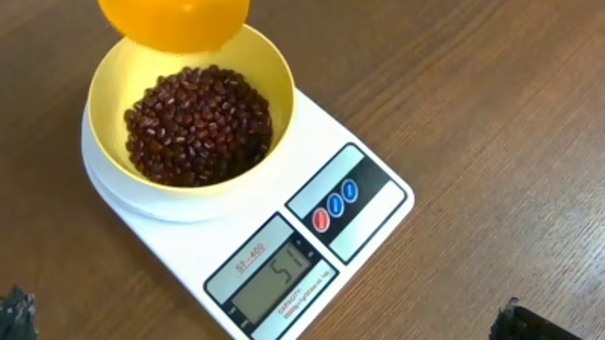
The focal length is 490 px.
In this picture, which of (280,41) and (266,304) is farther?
(280,41)

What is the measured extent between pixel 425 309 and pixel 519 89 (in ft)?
0.652

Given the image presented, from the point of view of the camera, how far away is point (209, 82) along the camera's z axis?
1.062ft

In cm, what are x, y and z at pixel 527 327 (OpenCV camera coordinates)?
(4.0, 2.8, 9.2)

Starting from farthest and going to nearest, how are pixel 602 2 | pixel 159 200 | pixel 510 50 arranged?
1. pixel 602 2
2. pixel 510 50
3. pixel 159 200

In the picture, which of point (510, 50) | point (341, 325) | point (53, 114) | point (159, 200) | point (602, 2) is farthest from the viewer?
point (602, 2)

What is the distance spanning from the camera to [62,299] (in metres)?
0.307

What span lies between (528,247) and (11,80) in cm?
40.5

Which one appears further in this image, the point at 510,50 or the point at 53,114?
the point at 510,50

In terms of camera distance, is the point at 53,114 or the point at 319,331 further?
the point at 53,114

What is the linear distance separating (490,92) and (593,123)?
0.269 ft

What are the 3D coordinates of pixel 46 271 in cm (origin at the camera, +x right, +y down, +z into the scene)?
(-16.9, 6.7, 31.3)

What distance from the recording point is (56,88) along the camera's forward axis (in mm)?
370

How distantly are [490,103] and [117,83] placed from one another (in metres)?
0.283

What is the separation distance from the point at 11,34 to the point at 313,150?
27.3 cm

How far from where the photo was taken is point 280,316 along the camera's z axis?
0.300 meters

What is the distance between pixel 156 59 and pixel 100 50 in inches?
4.12

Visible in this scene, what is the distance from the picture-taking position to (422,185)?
36.3cm

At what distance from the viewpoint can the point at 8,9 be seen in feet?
1.306

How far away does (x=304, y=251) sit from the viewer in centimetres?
31.6

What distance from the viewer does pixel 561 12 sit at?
446mm

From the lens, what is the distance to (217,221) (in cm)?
31.3

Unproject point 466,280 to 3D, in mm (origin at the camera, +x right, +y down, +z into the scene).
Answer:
(109, 73, 337)
